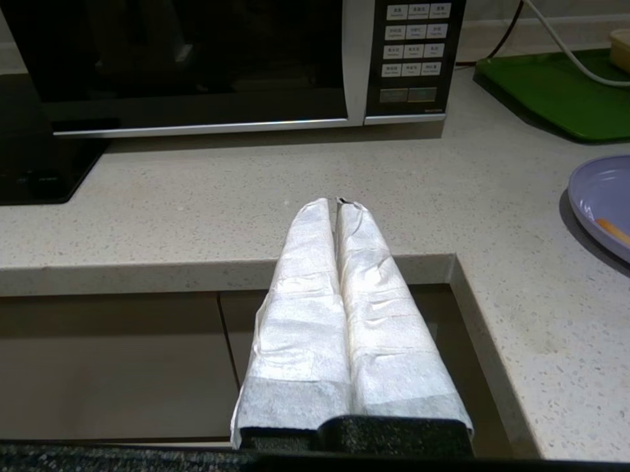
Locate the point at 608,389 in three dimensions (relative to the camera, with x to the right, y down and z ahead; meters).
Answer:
(0.191, 0.100, 0.284)

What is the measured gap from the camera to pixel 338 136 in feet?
1.820

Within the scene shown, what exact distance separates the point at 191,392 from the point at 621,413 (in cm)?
45.7

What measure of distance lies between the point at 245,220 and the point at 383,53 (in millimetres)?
235

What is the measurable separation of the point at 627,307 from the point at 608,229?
0.088 meters

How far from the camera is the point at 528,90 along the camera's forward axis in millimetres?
634

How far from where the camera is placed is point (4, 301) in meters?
0.424

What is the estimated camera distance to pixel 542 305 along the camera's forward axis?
1.107 feet

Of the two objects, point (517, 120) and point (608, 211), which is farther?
point (517, 120)

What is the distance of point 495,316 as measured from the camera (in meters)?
0.329

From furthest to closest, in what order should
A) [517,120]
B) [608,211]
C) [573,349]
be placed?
[517,120]
[608,211]
[573,349]

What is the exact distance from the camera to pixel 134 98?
484mm

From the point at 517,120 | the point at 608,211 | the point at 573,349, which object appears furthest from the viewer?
the point at 517,120

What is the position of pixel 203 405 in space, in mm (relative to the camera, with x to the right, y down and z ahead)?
(-153, 232, 566)

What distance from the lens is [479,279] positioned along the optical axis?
0.358m

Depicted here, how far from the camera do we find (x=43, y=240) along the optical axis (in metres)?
0.399

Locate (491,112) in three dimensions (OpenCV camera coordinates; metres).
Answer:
(0.244, -0.172, 0.601)

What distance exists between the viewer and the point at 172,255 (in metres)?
0.383

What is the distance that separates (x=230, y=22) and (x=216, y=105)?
0.311ft

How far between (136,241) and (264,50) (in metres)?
0.245

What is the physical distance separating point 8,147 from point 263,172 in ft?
1.171

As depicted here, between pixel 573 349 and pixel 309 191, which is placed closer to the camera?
pixel 573 349
